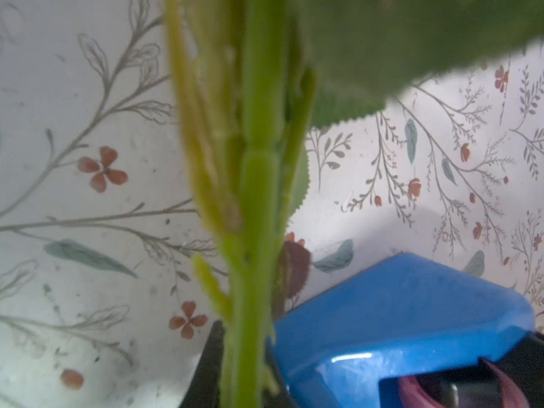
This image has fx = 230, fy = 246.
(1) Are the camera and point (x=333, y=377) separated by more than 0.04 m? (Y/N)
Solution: Y
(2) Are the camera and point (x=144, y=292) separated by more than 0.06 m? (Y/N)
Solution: Y
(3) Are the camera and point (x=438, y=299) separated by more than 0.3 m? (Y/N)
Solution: N
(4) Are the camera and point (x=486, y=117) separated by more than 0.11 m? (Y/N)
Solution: Y
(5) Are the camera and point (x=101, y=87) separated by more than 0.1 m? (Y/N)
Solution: N
